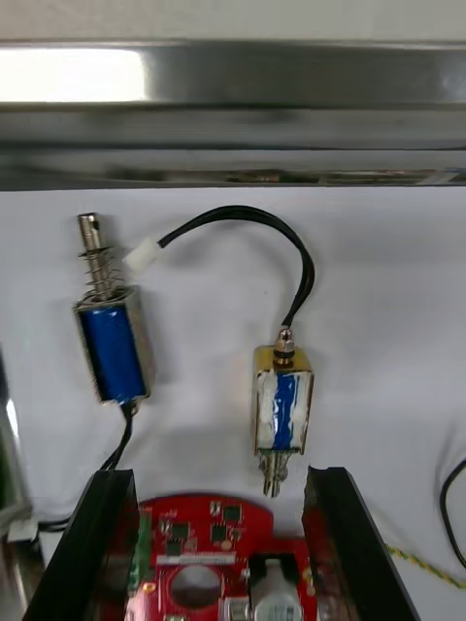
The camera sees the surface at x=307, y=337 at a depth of 4.6 inches.
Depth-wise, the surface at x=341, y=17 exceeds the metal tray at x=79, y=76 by 1.0 inches.
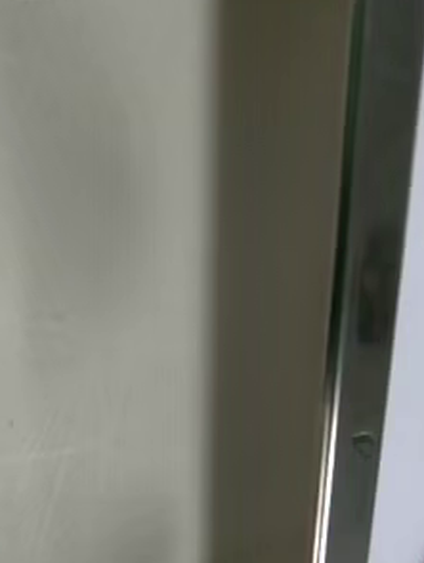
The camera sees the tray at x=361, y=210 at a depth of 4.3 inches.
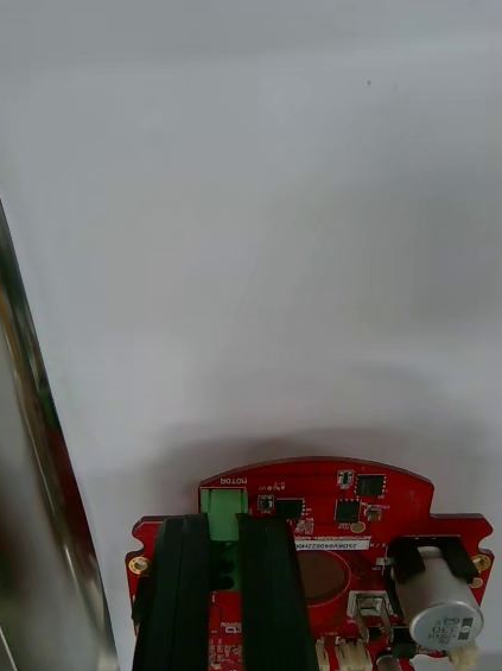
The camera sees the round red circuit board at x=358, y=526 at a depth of 4.7 inches.
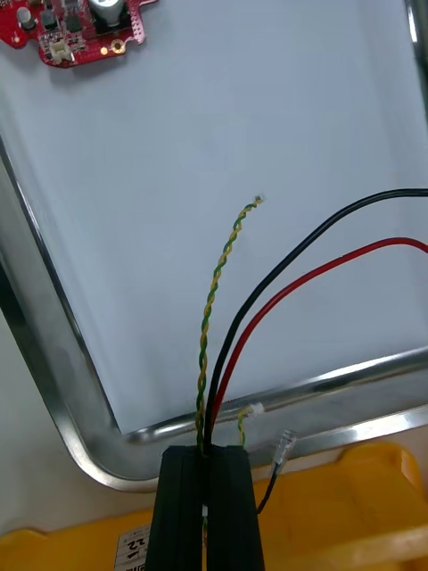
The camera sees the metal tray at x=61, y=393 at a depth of 7.3 inches.
